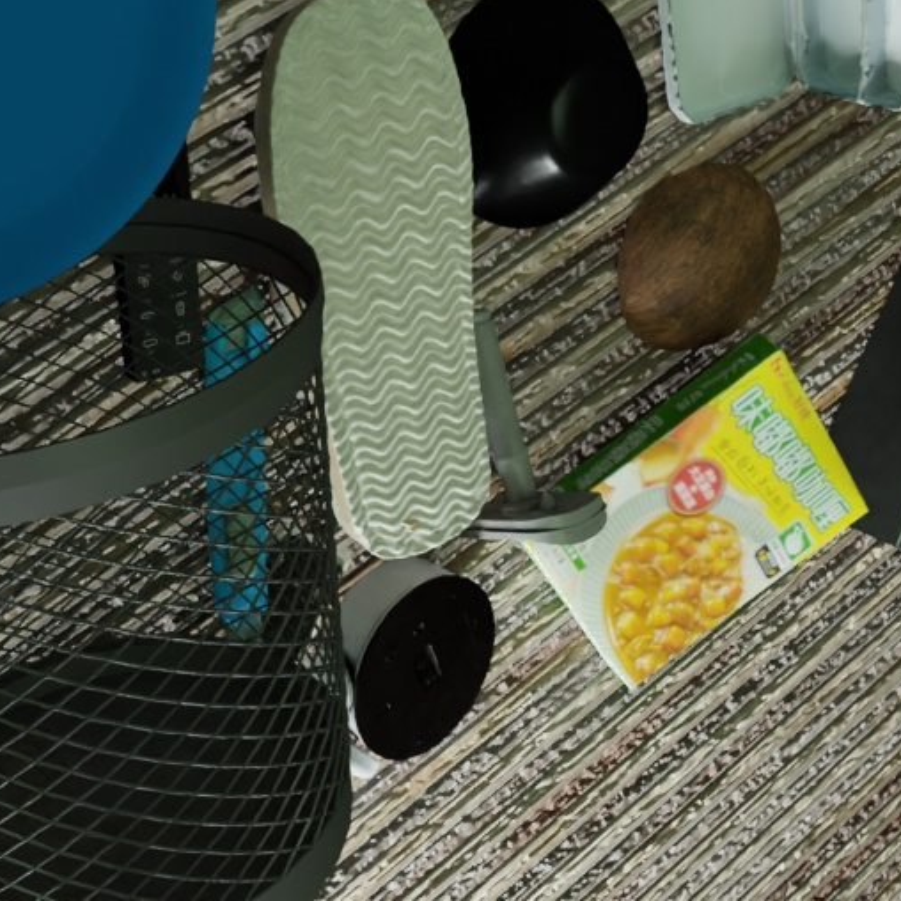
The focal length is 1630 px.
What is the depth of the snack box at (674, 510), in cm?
87.2
